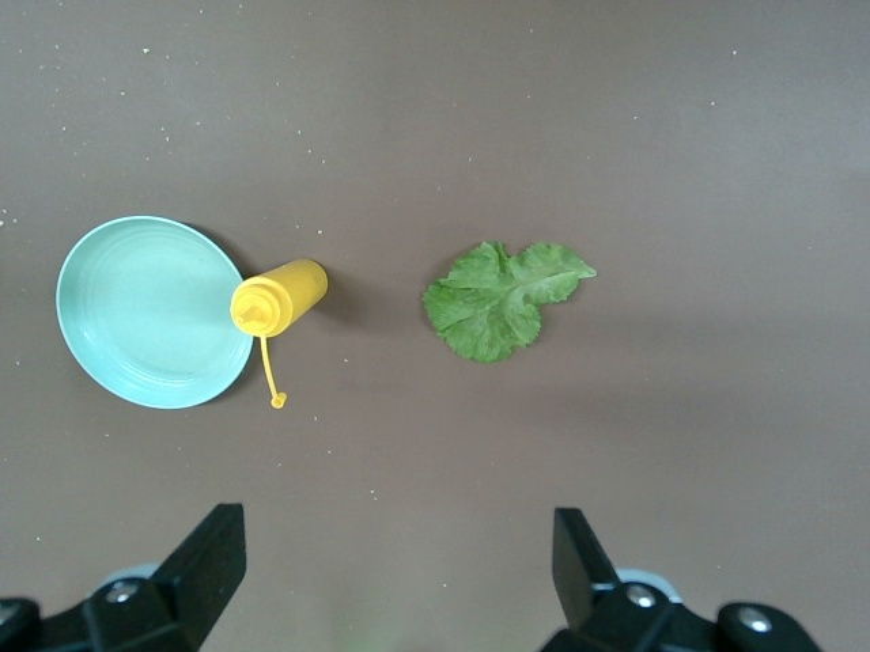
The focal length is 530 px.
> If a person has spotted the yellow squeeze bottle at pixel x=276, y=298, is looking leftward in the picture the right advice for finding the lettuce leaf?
No
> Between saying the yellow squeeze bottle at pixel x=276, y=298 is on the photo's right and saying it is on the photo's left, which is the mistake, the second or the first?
The first
